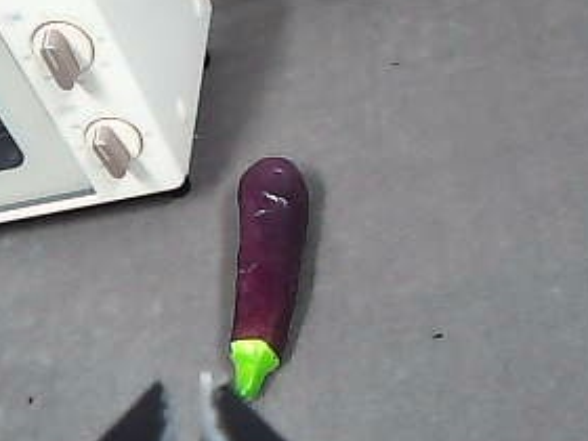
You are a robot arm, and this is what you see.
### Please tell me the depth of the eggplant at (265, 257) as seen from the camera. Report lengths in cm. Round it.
Approx. 55 cm.

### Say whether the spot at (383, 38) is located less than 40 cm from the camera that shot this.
No.

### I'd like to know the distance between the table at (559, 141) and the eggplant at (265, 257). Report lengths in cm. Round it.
Approx. 20 cm.

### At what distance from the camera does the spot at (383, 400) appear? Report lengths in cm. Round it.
Approx. 50 cm.

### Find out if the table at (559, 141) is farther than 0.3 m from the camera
Yes.

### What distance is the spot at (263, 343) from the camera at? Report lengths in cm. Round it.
Approx. 52 cm.

